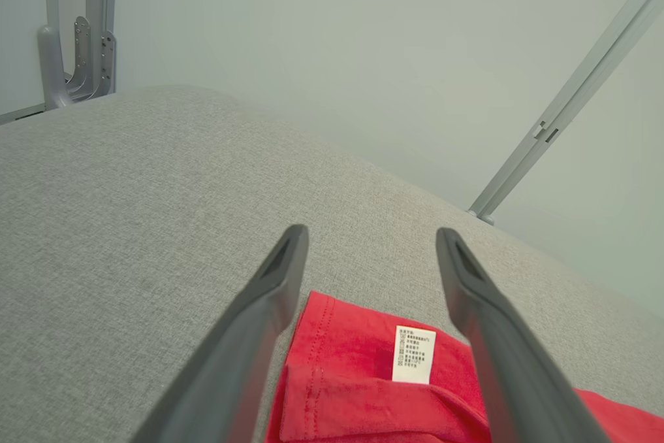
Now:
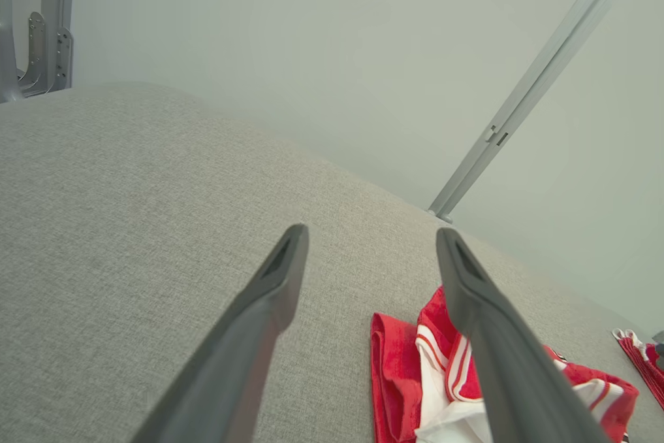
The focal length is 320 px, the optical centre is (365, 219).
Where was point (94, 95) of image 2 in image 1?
[139, 100]
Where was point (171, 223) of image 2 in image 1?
[220, 238]
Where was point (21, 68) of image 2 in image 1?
[69, 72]
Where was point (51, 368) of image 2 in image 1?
[104, 403]
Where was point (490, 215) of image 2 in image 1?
[536, 216]
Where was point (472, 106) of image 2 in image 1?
[520, 101]
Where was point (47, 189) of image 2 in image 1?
[96, 202]
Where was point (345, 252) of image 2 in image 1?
[397, 266]
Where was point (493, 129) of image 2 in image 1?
[542, 124]
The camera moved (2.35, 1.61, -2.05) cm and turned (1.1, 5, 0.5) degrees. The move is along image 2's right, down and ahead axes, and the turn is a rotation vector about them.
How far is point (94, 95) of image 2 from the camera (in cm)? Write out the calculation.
Same point in image 1: (139, 100)
Lens distortion: too large to triangulate
Depth ≈ 34.3 cm
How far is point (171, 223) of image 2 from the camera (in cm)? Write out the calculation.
Same point in image 1: (220, 238)
Lens distortion: small
Without the rotation = (220, 238) rotated by (-1.1, -5, -0.5) degrees = (185, 247)
Shift in y = 247 - 223 = 24 px
Pixels from centre = 247 - 219 = 28 px
Depth = (focal length * move down - pixels from centre * move ahead) / shift = (320 * 1.61 - 28 * (-2.05)) / 24 = (515.2 - (-57.4)) / 24 = 572.6 / 24 = 23.9 cm
